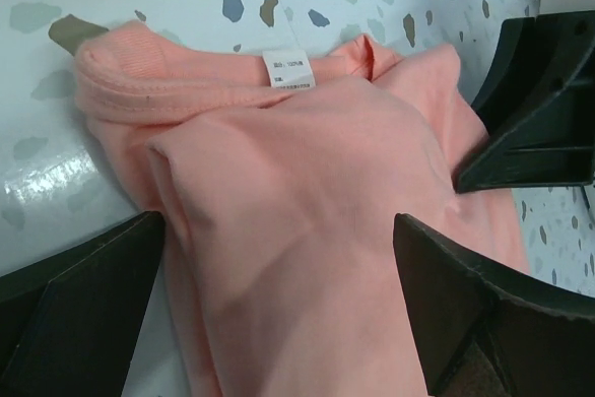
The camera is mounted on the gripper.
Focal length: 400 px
**Question:** Figure out the distance from the fingertips to the cloth at (279, 186). [centimeters] A rough figure will do.
**Answer:** 2

